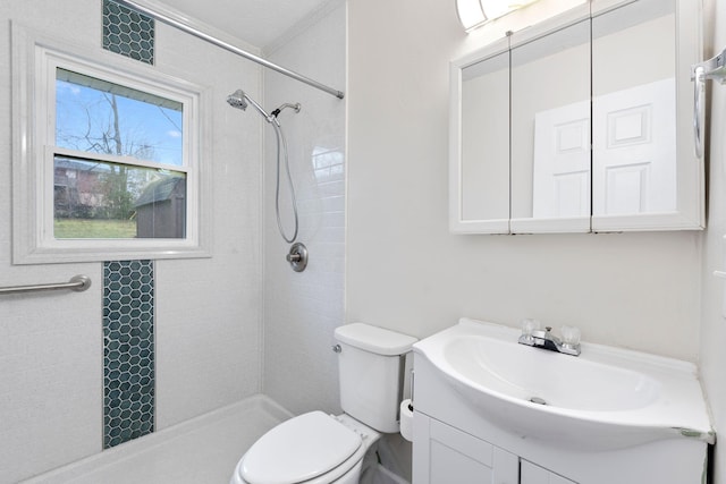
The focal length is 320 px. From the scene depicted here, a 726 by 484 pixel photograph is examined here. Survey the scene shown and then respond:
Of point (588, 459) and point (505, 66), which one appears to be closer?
point (588, 459)

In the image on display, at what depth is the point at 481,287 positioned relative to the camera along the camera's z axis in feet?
3.87

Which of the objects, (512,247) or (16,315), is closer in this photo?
(512,247)

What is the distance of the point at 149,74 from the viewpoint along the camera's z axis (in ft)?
5.77

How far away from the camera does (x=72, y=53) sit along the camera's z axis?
153cm

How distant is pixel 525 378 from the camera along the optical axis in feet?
3.13

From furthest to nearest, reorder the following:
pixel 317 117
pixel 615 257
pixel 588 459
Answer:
pixel 317 117, pixel 615 257, pixel 588 459

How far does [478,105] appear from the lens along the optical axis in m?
1.16

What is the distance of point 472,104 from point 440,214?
416mm

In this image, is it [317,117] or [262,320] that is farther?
[262,320]

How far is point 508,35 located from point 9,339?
233 centimetres

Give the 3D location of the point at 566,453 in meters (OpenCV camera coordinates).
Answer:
(0.42, 0.44, 0.67)

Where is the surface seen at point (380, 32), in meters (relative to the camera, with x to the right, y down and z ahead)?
(0.08, -0.98, 1.50)

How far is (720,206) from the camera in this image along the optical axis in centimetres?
62

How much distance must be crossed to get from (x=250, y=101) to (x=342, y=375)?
1.41 metres

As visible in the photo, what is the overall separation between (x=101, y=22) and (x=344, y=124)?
1303 millimetres

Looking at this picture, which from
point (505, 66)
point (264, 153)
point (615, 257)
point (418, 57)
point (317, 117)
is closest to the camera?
point (615, 257)

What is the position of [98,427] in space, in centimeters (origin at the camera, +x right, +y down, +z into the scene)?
(-134, 94, 163)

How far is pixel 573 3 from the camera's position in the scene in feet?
3.21

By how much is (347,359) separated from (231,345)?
106 cm

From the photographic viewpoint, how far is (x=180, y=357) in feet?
6.21

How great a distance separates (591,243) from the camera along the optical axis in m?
0.94

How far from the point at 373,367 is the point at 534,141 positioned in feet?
3.33
